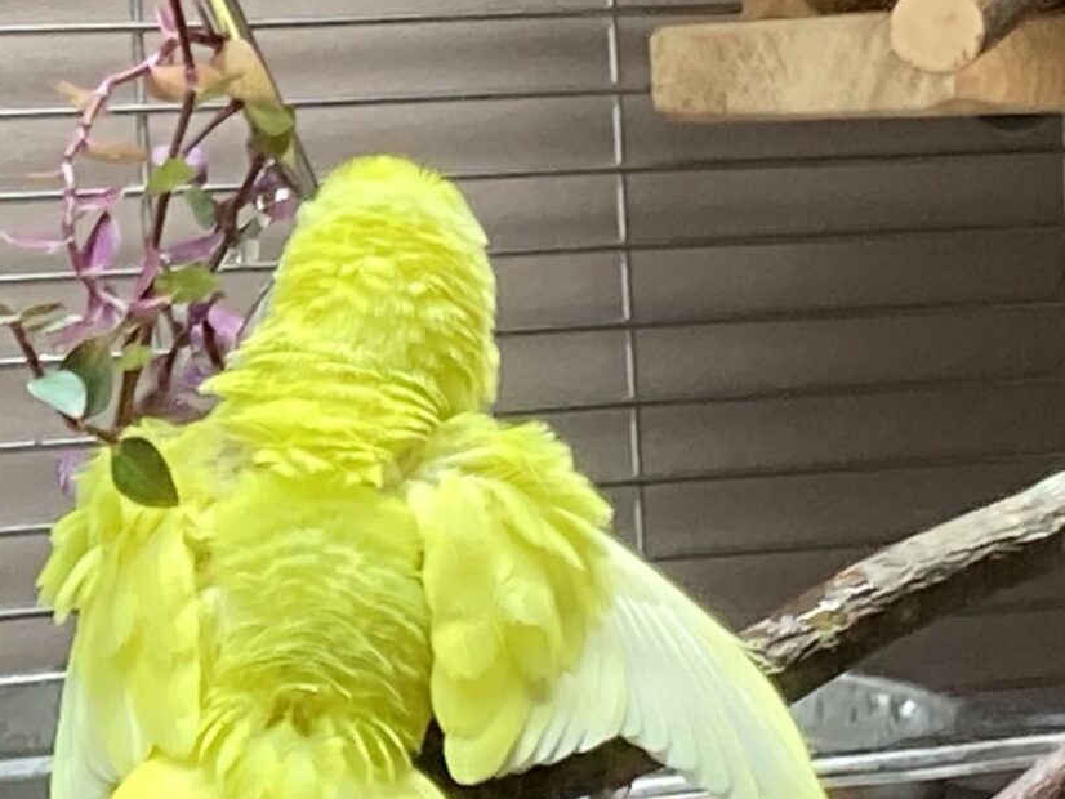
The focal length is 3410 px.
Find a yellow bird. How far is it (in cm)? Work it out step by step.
Pixel: (375, 592)
Edge pixels: (53, 553), (745, 651)
Size in the image = sqrt((745 - 53)^2 + (651 - 553)^2) = 699 px
Real size: about 9.6 cm
Distance from the camera = focal length * real size / size in the image = 3410 * 9.6 / 699 = 46.8 cm
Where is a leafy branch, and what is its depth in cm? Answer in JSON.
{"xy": [169, 276], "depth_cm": 51.9}
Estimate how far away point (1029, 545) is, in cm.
52.3
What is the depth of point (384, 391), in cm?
47.8
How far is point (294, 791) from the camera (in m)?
0.45
